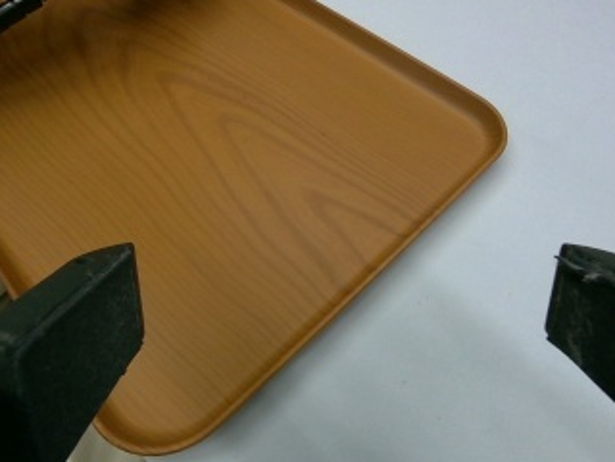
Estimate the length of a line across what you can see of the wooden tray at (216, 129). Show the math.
True span ≈ 26.6 cm
Edge pixels: (11, 292), (390, 46)
Span in the image = √((390 − 11)² + (292 − 46)²) = 452 px
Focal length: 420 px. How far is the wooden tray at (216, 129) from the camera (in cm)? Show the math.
Distance = focal length × true span ÷ span in the image = 420 × 26.6 ÷ 452 = 24.7 cm
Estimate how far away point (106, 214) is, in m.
0.224
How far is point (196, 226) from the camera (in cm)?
22.0
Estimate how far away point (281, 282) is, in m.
0.204
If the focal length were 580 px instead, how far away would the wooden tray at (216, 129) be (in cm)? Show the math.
Distance = focal length × true span ÷ span in the image = 580 × 26.6 ÷ 452 = 34.1 cm
